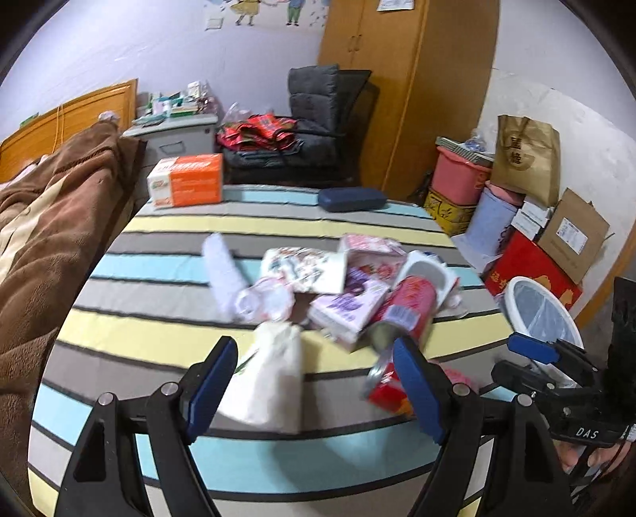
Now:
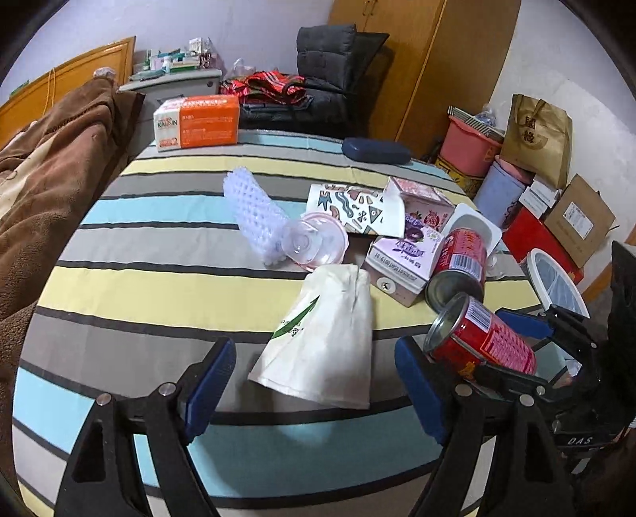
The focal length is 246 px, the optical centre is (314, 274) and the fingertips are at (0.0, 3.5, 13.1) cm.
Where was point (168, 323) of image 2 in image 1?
[157, 361]
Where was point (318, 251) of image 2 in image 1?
[267, 310]
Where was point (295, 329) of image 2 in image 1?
[242, 371]
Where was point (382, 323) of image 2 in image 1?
[323, 366]
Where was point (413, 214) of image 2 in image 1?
[365, 267]
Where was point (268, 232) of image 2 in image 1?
[231, 294]
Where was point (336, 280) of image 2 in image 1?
[270, 336]
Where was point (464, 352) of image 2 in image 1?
[398, 393]
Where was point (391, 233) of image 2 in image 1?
[330, 291]
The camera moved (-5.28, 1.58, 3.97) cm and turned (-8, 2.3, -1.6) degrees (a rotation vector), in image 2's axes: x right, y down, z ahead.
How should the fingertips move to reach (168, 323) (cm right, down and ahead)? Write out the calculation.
Match in image 1: (157, 361)
Lens distortion: too large to triangulate
Depth by eye ≈ 13.5 cm
Right of the camera ≈ -9.3 cm
Down from the camera ≈ 3.1 cm
From the fingertips = (right, down, depth) - fingertips = (-9.3, 3.1, 13.5) - (0.0, 3.5, 13.1) = (-9.3, -0.4, 0.4) cm
Between the fingers? no
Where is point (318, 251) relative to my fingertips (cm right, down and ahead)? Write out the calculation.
Match in image 1: (267, 310)
Lens distortion: small
Corrected for the turn = (267, 310) rotated by (8, -2.3, 1.6) degrees = (257, 274)
Shift in x = 257 - 318 = -61 px
Pixels from centre = 257 - 314 = -57 px
Depth = (focal length × move right - pixels from centre × move ahead) / shift = (246 × (-5.28) - (-57) × 3.97) / (-61) = (-1298.88 - (-226.29)) / (-61) = -1072.59 / (-61) = 17.6 cm
Right of the camera = (x - centre x) × depth / focal length = (318 - 314) × 17.6 / 246 = 0.3 cm
Down from the camera = (y - centre y) × depth / focal length = (251 - 274) × 17.6 / 246 = -1.6 cm
From the fingertips = (right, down, depth) - fingertips = (0.3, -1.6, 17.6) - (0.0, 3.5, 13.1) = (0.3, -5.1, 4.5) cm
Between the fingers? no
